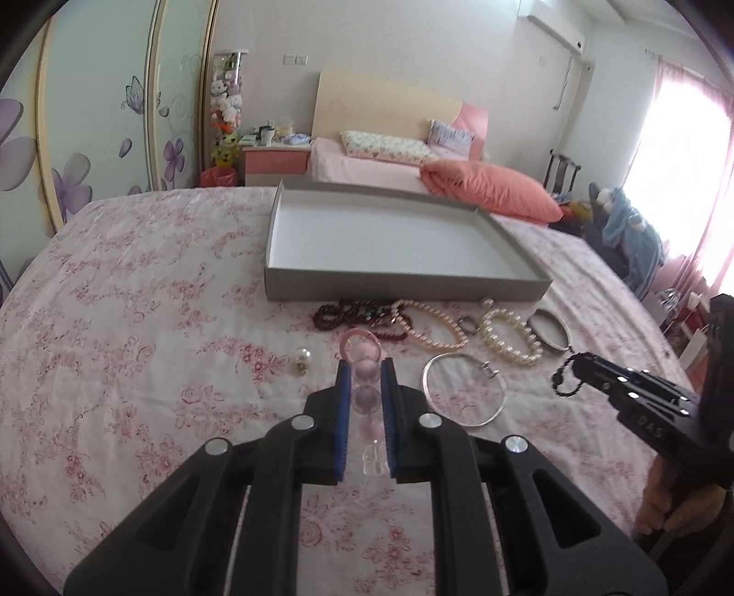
Prompt: Would you say point [557, 113] lies more than 1 metre from where the camera is? (Y/N)
Response: Y

Prompt: Quick sanity check: point [435, 173] more than 3 metres out from the camera? (Y/N)
Response: N

Prompt: Can you tell how far point [430, 120] is from the camera? Round it.
Response: 1.9 metres.

Prompt: Is point [580, 235] at less than 3.6 metres from the camera? (Y/N)
Response: Y

Prompt: Guess how far point [241, 133] is from the lens. Round it.
Response: Its depth is about 1.8 metres.

Prompt: does point [173, 363] sit closer to the lens than point [599, 278] does
(Y/N)
Response: Y

